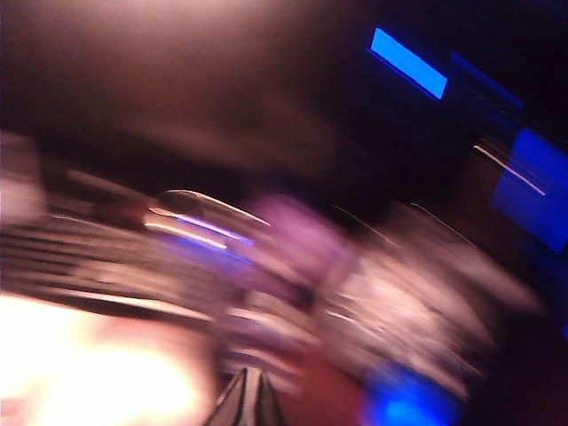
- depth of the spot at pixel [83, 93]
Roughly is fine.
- 74 cm
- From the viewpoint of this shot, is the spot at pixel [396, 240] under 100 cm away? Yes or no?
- yes
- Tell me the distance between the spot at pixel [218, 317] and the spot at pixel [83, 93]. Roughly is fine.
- 50 cm
